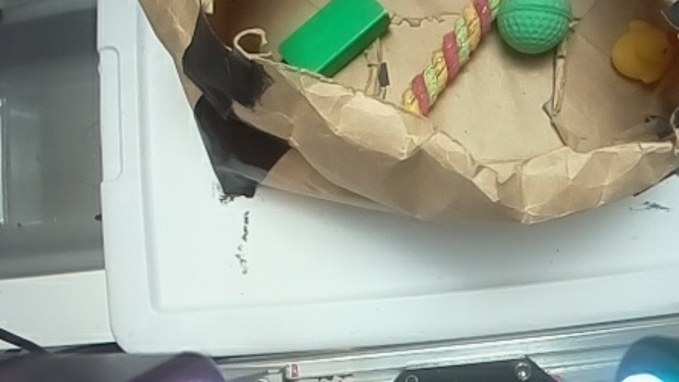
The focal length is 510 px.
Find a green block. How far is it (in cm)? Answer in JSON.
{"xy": [336, 34], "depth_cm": 28.9}
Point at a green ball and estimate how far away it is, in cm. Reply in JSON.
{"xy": [536, 8], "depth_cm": 26.9}
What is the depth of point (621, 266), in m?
0.295
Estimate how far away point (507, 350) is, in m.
0.294
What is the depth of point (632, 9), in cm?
29.1
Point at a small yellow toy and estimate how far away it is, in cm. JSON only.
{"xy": [641, 57], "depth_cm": 28.1}
